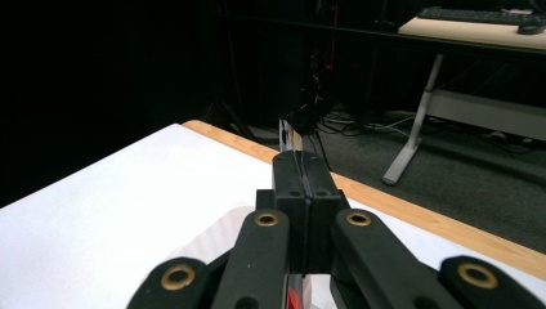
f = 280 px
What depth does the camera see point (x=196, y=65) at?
133 cm
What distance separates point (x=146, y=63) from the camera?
107 cm
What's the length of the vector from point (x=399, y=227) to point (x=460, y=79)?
151 cm
